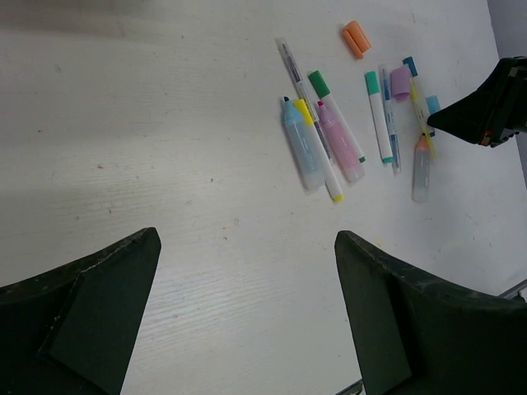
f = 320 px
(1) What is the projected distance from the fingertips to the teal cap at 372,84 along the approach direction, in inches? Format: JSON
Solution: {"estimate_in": 12.1}
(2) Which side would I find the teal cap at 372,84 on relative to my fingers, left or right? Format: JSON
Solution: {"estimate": "right"}
